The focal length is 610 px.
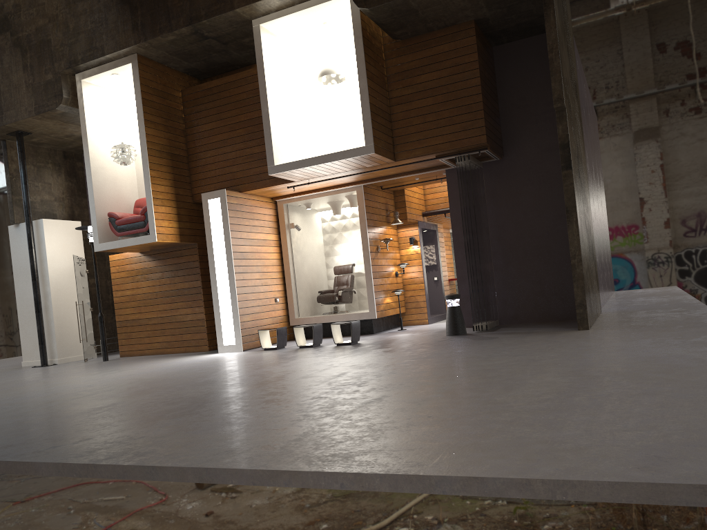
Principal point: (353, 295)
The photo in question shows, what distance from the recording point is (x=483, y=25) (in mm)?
10141

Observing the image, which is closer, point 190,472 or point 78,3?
point 190,472

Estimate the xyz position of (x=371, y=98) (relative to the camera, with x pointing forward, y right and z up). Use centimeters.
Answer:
(983, 28, 317)

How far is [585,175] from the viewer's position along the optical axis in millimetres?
11335

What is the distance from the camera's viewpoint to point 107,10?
11.3 meters

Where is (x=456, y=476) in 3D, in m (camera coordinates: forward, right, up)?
(2.86, 0.48, -0.85)

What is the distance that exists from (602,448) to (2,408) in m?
6.55

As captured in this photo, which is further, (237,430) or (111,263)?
(111,263)

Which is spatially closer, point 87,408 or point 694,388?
point 694,388

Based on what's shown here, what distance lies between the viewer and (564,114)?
8.81m

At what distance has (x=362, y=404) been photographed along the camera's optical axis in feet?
16.0

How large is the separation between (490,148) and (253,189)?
180 inches

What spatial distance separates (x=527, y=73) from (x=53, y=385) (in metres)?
9.38

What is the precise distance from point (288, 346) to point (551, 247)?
16.9ft

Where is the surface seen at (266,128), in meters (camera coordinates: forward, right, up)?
(10.54, -1.51, 2.88)

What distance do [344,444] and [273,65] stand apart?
878 cm

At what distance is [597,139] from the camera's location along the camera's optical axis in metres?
18.9

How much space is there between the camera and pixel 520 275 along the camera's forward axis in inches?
439

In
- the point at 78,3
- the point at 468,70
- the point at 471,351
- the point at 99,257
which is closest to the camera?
the point at 471,351

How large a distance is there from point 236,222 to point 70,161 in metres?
6.13

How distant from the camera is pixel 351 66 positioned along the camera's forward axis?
11.7 m

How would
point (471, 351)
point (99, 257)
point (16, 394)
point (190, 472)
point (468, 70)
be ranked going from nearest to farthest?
point (190, 472) < point (471, 351) < point (16, 394) < point (468, 70) < point (99, 257)

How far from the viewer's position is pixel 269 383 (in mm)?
6728
